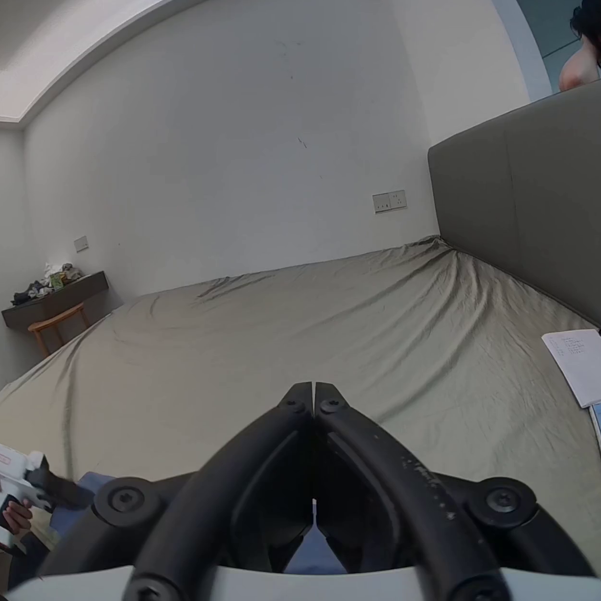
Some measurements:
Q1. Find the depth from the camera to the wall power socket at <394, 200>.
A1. ~54.9 inches

